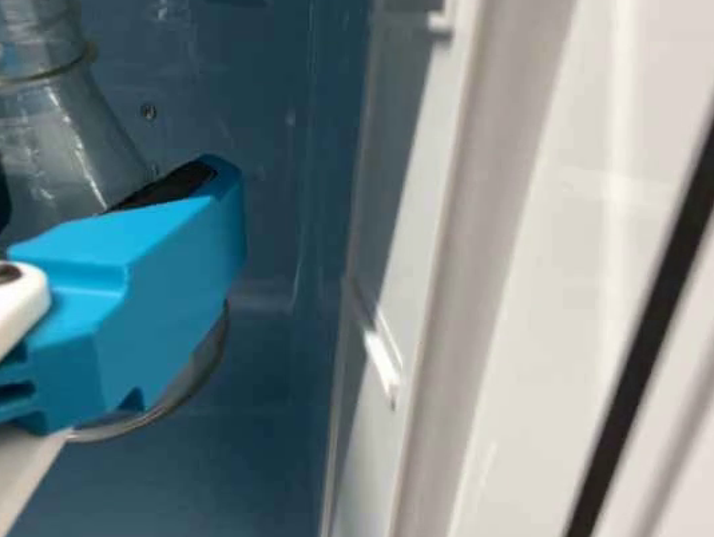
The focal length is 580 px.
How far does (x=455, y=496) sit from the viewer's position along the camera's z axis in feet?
0.497

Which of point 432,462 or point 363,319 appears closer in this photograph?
point 432,462

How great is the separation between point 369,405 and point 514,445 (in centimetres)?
6.5

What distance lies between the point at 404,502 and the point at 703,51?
0.123 metres

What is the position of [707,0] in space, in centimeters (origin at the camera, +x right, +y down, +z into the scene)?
(5.0, -3.8, 8.3)

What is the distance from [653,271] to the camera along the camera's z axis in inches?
3.72

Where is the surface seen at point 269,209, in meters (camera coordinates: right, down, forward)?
(-0.049, -0.033, 0.327)

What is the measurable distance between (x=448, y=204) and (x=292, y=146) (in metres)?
0.203

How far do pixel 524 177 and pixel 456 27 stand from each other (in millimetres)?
33

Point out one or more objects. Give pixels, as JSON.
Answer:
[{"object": "flask", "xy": [26, 103]}]

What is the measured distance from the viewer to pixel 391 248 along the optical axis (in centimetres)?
16.1

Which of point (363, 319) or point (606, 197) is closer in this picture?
point (606, 197)

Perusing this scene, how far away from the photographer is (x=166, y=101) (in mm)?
296

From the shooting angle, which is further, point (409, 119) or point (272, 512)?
point (272, 512)

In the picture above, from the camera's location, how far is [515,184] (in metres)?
0.119

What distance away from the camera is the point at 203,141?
1.004 feet

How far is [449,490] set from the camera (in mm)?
152

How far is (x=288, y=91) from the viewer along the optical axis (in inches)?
11.88
